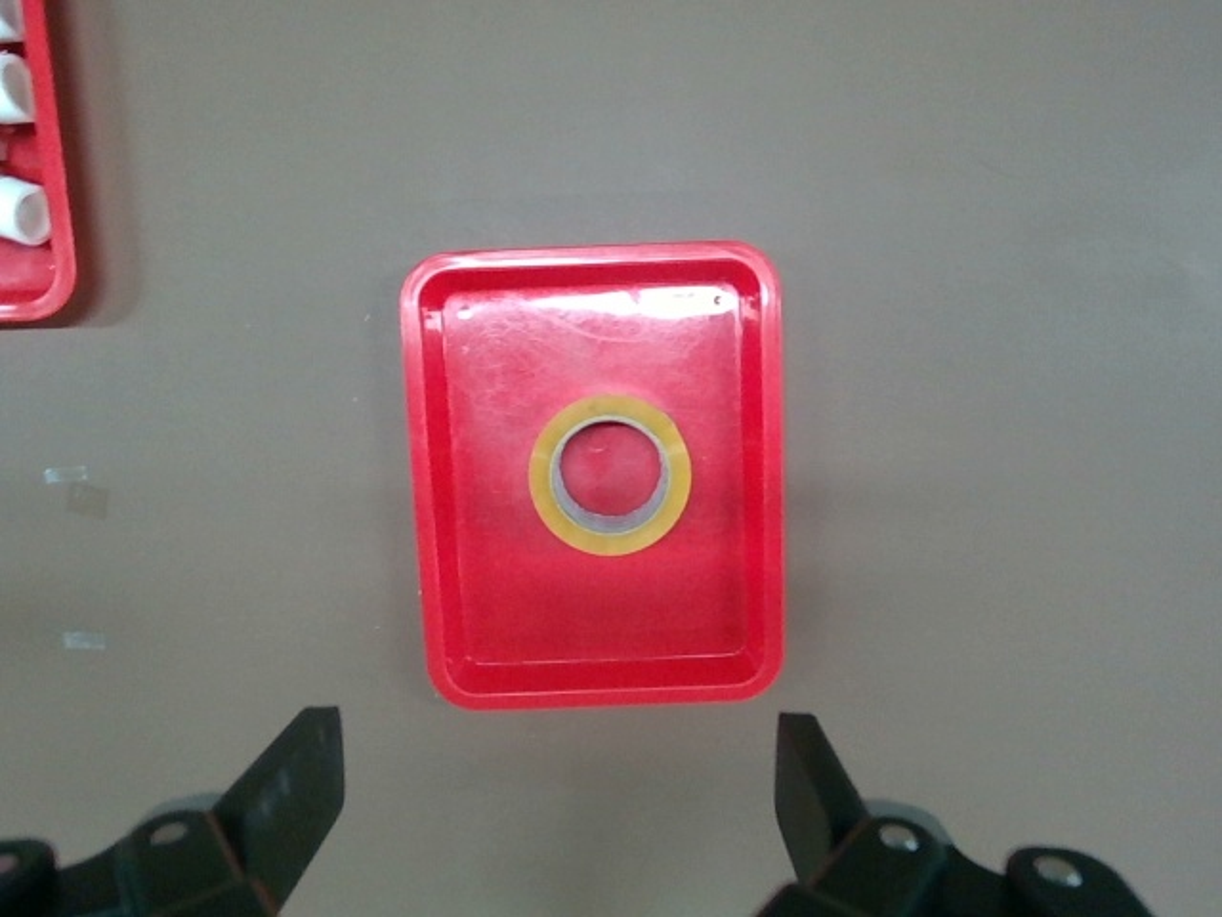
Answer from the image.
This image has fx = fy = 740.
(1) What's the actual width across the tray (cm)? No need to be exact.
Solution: 27 cm
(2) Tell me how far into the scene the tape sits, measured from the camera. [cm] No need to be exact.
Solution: 56 cm
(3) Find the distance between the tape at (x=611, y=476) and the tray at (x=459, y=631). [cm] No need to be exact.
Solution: 17 cm
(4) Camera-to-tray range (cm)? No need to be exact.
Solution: 56 cm
